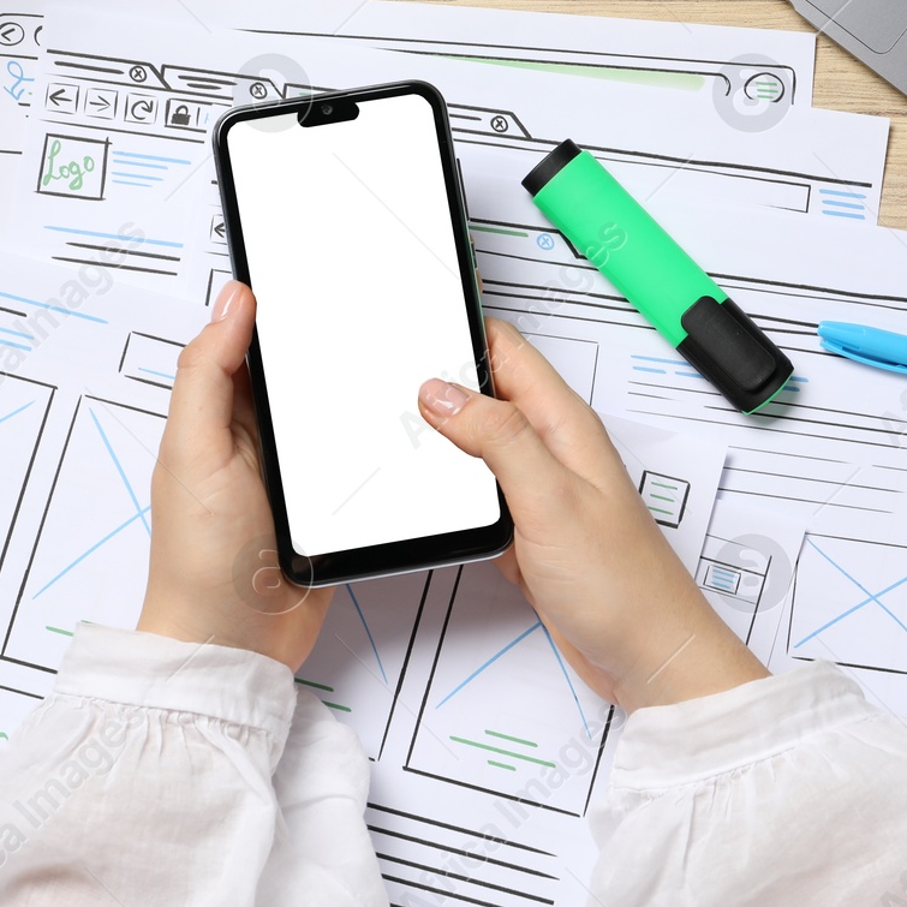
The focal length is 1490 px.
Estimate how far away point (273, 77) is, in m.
0.514
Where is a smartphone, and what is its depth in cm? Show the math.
Pixel: (359, 328)
Edges: (329, 94), (387, 571)
Size in the image = √((387 - 329)² + (571 - 94)²) = 481 px
True size ≈ 15.4 cm
Distance from the camera = focal length × true size / size in the image = 1490 × 15.4 / 481 = 47.7 cm
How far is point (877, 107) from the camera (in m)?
0.515
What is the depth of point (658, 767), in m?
0.460
